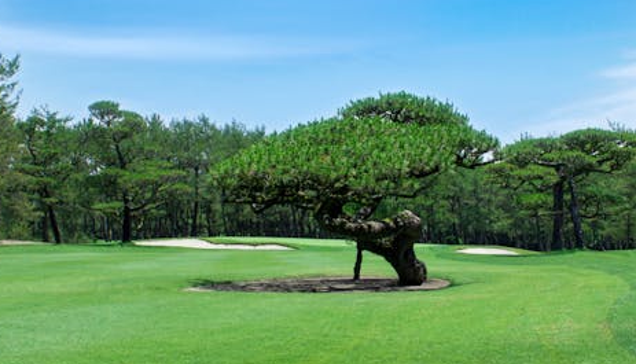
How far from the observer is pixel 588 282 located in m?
15.4

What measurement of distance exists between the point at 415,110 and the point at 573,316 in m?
10.3

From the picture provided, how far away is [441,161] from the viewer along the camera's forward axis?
16.1 meters

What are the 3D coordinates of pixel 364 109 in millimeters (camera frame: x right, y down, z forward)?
(1502, -2325, 19650)

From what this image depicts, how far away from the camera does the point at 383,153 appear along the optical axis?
1563 cm

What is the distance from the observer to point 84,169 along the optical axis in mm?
64646

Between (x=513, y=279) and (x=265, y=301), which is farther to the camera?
(x=513, y=279)

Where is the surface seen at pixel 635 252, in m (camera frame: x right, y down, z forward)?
(16.35, 3.61, 30.94)

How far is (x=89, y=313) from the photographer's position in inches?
467

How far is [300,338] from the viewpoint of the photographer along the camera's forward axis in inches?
354

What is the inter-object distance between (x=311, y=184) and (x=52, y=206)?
5653cm

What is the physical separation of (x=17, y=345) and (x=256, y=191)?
9.60 meters

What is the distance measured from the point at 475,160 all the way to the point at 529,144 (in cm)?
1883

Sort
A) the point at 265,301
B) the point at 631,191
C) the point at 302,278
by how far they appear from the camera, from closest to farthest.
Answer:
the point at 265,301 → the point at 302,278 → the point at 631,191

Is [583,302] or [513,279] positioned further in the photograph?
[513,279]

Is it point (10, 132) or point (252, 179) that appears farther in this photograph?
point (10, 132)

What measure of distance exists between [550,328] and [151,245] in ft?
134

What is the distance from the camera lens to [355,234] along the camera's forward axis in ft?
58.1

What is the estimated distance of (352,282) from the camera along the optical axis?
19732 mm

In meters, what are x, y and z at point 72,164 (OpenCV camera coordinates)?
(-25.20, -1.83, 64.71)

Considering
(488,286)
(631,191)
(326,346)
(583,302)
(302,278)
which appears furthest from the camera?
(631,191)

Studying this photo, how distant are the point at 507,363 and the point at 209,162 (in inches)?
2675

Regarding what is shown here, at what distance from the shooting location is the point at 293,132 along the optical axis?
17.2 m
